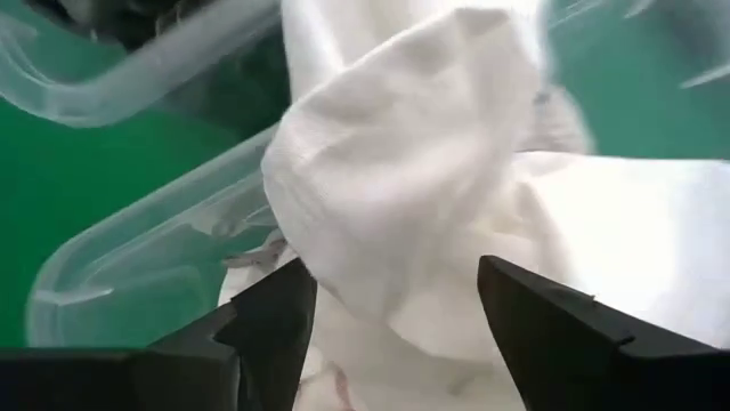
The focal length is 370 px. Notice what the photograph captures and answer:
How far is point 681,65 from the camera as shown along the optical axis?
0.780 ft

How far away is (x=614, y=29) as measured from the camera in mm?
238

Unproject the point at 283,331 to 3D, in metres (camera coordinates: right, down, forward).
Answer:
(-0.018, 0.026, 0.079)

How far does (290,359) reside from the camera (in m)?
0.083

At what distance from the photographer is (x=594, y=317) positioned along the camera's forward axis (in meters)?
0.068

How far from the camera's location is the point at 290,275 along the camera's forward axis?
0.089 metres

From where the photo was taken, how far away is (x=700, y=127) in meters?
0.239

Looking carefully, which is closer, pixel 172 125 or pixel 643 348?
pixel 643 348

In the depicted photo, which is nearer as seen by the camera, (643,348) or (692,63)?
(643,348)

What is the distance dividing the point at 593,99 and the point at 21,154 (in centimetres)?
38.2

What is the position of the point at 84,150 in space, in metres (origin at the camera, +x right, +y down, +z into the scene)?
(-0.194, -0.039, 0.250)

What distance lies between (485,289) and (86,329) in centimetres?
27.1

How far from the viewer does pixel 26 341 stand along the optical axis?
247 mm

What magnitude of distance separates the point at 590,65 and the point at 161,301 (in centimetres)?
32.4

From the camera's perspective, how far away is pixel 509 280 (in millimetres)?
93

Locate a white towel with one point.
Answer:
(398, 150)

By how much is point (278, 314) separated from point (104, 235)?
0.777 ft

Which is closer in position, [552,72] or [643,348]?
[643,348]
